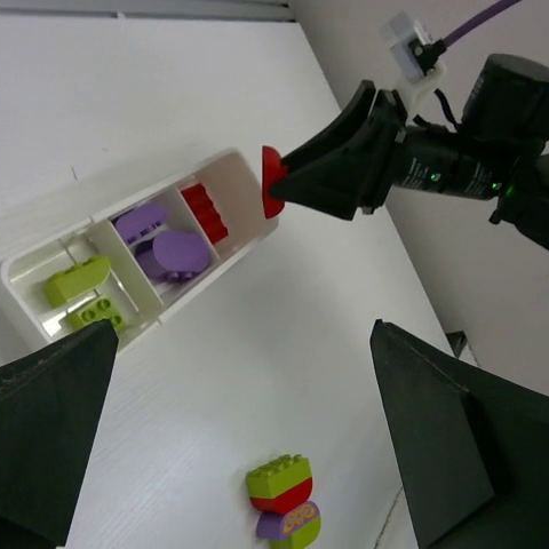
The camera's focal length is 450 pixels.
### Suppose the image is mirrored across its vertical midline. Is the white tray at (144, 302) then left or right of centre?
Right

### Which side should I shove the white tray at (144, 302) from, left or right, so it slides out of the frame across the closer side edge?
Right

